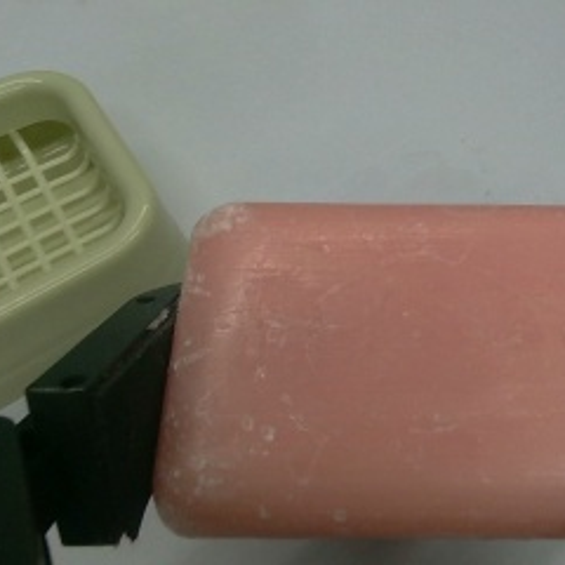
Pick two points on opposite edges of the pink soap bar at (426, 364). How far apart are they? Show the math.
True size ≈ 4.8 cm
Edge pixels: (426, 208), (426, 535)
Size in the image = 535 - 208 = 327 px
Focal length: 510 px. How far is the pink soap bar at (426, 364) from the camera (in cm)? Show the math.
Distance = focal length * true size / size in the image = 510 * 4.8 / 327 = 7.5 cm
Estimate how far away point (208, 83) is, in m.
0.206
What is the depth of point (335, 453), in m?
0.066
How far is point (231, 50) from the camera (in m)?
0.216
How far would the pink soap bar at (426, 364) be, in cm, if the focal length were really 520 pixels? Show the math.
Distance = focal length * true size / size in the image = 520 * 4.8 / 327 = 7.6 cm
